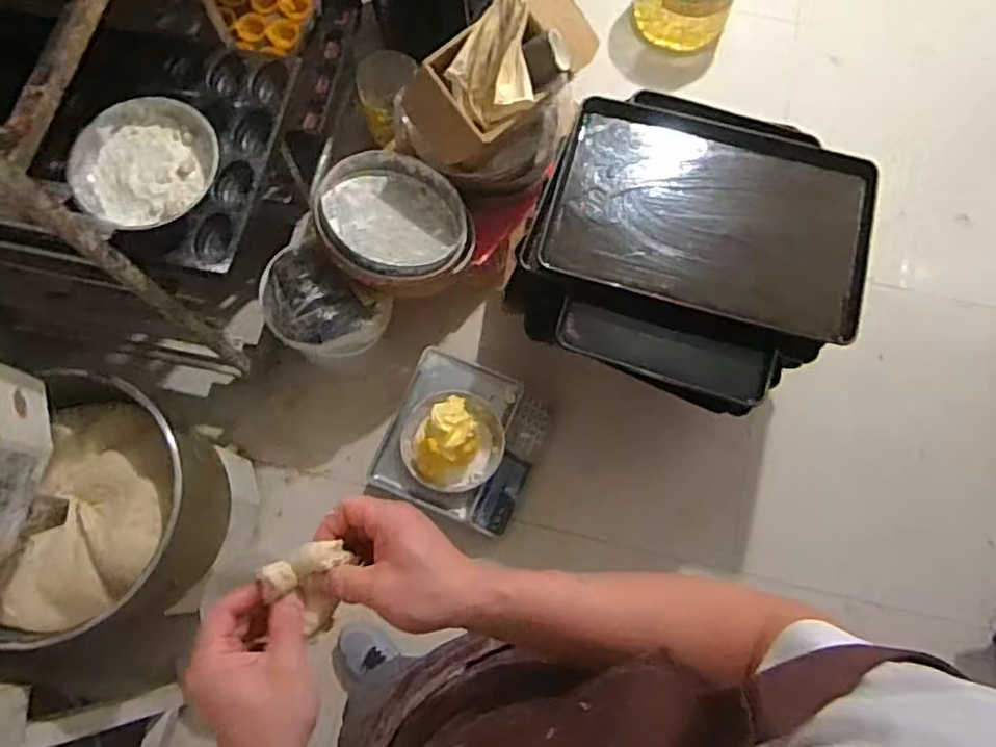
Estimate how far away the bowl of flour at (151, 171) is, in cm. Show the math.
Edge pixels: (66, 164), (219, 164)
Real size ≈ 23.9 cm
Size in the image = 219 - 66 = 153 px
Focal length ≈ 650 px
Depth = focal length × real size / size in the image = 650 × 23.9 / 153 = 101.5 cm
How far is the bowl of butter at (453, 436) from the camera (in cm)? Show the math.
Edge pixels: (399, 444), (505, 443)
Real size ≈ 22.5 cm
Size in the image = √((505 - 399)² + (444 - 443)²) = 106 px
Depth = focal length × real size / size in the image = 650 × 22.5 / 106 = 138.0 cm
